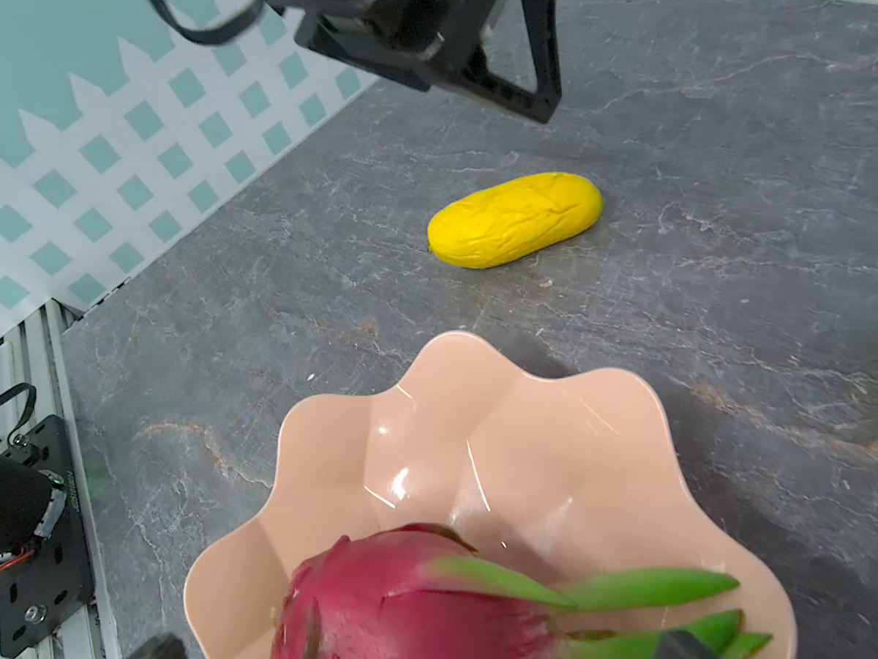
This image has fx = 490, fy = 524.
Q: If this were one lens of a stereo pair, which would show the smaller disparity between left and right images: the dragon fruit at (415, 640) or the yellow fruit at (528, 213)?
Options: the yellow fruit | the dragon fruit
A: the yellow fruit
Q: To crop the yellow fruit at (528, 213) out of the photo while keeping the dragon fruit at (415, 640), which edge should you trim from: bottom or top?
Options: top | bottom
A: top
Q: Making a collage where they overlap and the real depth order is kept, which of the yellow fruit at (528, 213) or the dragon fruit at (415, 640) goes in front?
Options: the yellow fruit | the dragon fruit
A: the dragon fruit
